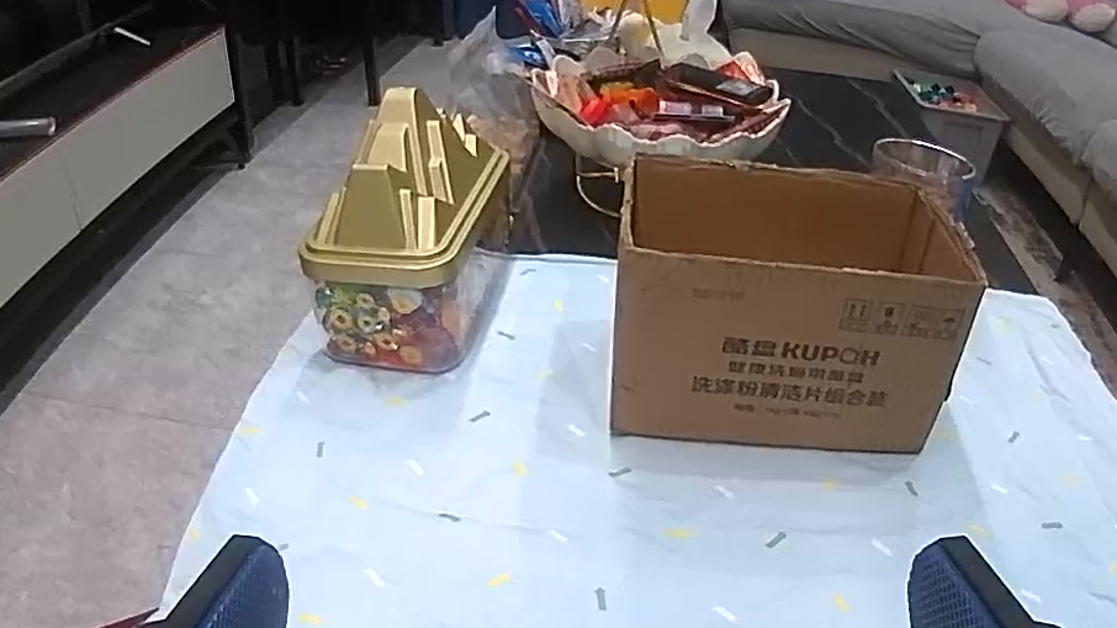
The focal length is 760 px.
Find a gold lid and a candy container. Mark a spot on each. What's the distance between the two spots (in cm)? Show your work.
Gold lid: at (411, 204), depth: about 52.2 cm
Candy container: at (405, 264), depth: about 51.5 cm
Gap across the image: about 4.4 cm
Depth gap = 52.2 - 51.5 = 0.7 cm
Distance = sqrt(gap across the image^2 + depth gap^2) = sqrt(4.4^2 + 0.7^2) = 4.5 cm
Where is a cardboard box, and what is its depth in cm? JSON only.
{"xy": [781, 304], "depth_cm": 44.6}
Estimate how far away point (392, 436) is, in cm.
51.9
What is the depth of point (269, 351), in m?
1.23
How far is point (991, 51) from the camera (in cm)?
175.6
